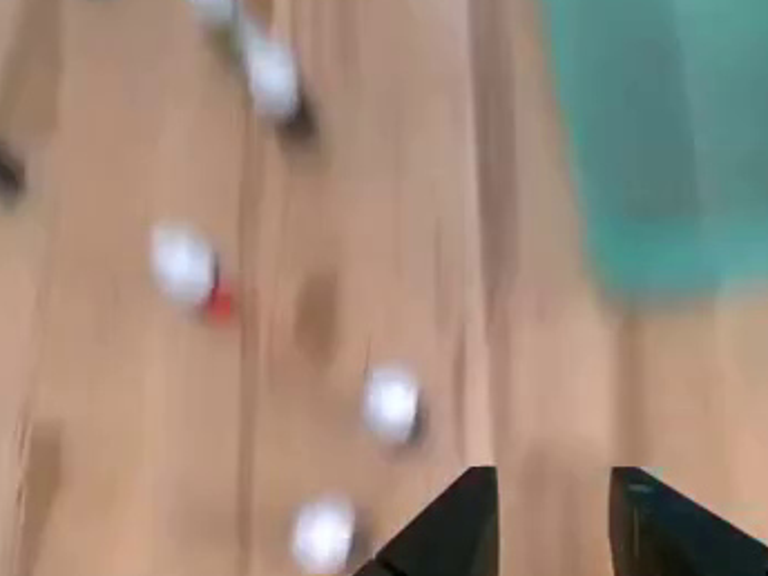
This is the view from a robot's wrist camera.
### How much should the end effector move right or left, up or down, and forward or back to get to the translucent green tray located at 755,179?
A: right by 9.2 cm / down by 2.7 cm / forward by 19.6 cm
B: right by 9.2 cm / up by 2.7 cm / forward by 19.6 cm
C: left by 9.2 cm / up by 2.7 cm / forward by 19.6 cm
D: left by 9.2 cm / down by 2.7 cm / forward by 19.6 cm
B

